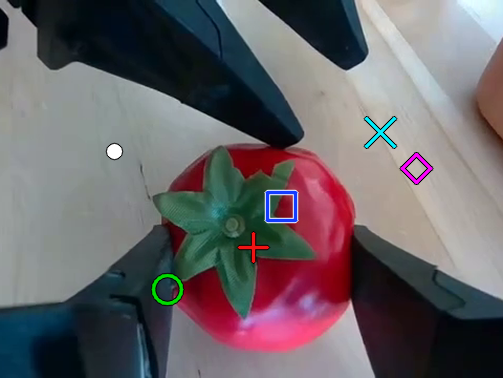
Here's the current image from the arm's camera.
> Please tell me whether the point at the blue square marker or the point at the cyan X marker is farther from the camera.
The point at the cyan X marker.
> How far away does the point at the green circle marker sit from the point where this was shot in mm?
82 mm.
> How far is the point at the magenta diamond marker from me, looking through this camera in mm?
170 mm.
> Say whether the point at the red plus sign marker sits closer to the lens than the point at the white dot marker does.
Yes.
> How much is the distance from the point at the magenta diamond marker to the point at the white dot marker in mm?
150 mm.
